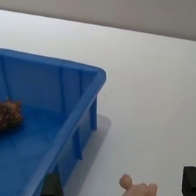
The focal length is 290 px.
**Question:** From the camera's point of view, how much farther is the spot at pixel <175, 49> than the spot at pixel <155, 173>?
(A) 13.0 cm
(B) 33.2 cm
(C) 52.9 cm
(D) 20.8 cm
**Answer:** D

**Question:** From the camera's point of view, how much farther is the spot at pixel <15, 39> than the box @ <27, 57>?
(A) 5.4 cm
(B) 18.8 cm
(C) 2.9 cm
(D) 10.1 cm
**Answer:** B

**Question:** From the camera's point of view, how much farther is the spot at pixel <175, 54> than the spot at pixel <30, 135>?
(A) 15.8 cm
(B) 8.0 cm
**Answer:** A

